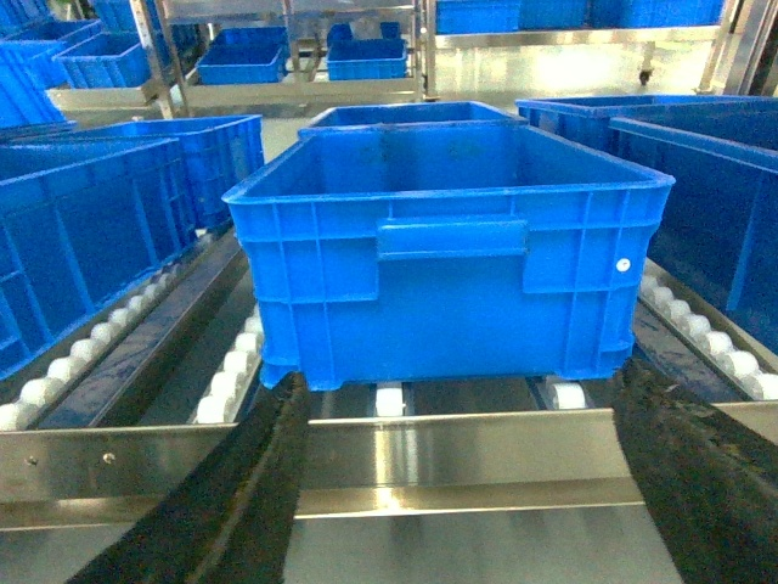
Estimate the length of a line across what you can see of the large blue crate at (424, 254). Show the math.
Actual size ≈ 28.8 cm
Opposite edges: (251, 263), (647, 244)
Size in the image = √((647 - 251)² + (263 - 244)²) = 396 px
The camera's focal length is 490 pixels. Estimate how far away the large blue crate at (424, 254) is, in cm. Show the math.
Distance from the camera = focal length · actual size / size in the image = 490 · 28.8 / 396 = 35.6 cm
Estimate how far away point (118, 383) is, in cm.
39.9
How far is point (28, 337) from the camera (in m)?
0.47
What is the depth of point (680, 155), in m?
0.57
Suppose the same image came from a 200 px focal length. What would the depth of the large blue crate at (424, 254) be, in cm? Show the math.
Distance from the camera = focal length · actual size / size in the image = 200 · 28.8 / 396 = 14.5 cm
